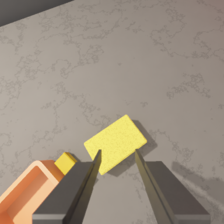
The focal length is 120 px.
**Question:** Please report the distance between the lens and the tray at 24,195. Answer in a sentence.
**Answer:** The camera sees the tray at 24,195 at a depth of 208 millimetres.

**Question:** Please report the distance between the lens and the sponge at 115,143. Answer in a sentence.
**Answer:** The camera sees the sponge at 115,143 at a depth of 195 millimetres.

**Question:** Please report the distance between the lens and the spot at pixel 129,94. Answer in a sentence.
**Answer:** The camera sees the spot at pixel 129,94 at a depth of 256 millimetres.

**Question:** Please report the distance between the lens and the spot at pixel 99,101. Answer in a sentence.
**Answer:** The camera sees the spot at pixel 99,101 at a depth of 257 millimetres.

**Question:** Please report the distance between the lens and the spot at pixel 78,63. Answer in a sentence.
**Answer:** The camera sees the spot at pixel 78,63 at a depth of 297 millimetres.

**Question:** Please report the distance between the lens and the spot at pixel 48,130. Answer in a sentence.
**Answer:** The camera sees the spot at pixel 48,130 at a depth of 246 millimetres.

